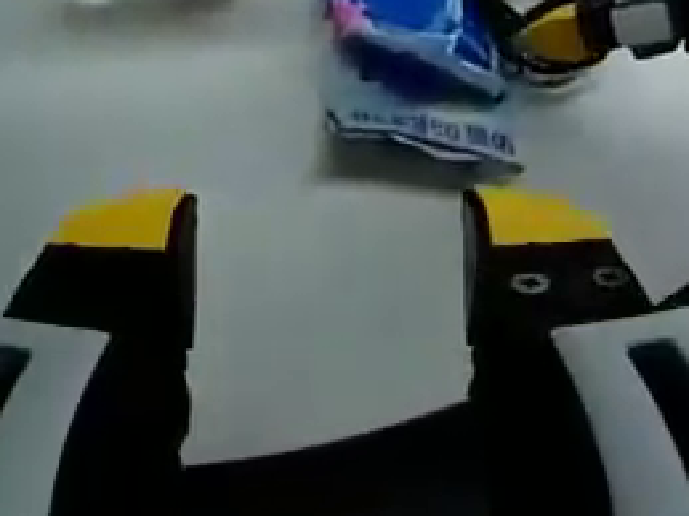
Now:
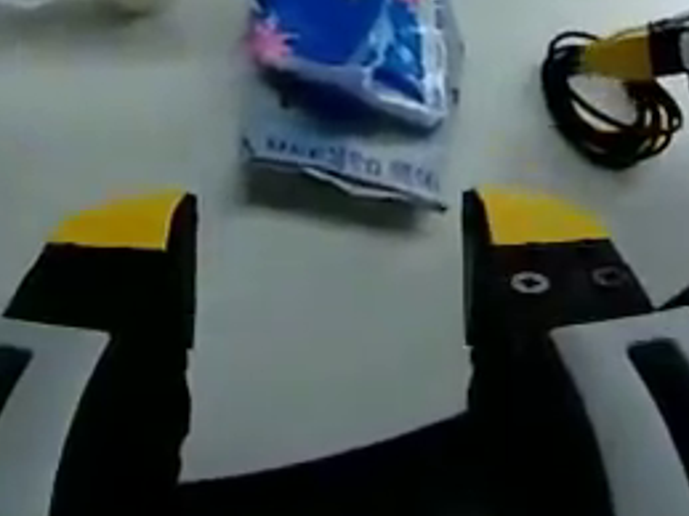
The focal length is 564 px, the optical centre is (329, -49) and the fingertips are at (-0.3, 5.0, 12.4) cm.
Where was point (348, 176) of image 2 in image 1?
[430, 141]
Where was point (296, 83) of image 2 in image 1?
[377, 57]
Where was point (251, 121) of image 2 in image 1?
[333, 95]
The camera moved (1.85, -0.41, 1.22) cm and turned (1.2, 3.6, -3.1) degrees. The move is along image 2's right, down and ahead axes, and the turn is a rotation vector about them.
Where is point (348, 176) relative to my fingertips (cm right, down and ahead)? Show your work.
Same point in image 1: (430, 141)
Lens distortion: too large to triangulate
Depth ≈ 24.1 cm
Right of the camera ≈ 0.8 cm
Down from the camera ≈ 10.2 cm
From the fingertips = (right, down, depth) − fingertips = (0.8, 10.2, 24.1) − (-0.3, 5.0, 12.4) = (1.1, 5.2, 11.7) cm
Between the fingers? no
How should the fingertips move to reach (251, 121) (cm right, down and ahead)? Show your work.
Same point in image 1: (333, 95)
Lens distortion: too large to triangulate
Depth ≈ 26.4 cm
Right of the camera ≈ -3.8 cm
Down from the camera ≈ 8.3 cm
From the fingertips = (right, down, depth) − fingertips = (-3.8, 8.3, 26.4) − (-0.3, 5.0, 12.4) = (-3.5, 3.3, 14.0) cm
Between the fingers? no
